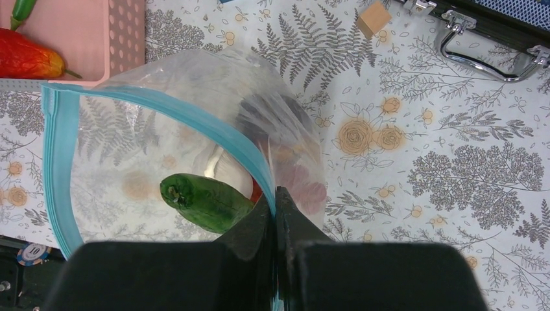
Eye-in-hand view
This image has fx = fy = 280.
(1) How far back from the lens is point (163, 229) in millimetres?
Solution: 374 millimetres
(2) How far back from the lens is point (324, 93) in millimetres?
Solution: 339 millimetres
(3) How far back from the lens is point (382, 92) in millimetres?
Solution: 334 millimetres
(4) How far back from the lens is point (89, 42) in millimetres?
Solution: 353 millimetres
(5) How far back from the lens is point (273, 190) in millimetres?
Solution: 129 millimetres
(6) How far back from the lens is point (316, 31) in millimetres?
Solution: 332 millimetres
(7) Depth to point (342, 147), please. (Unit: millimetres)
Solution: 344 millimetres
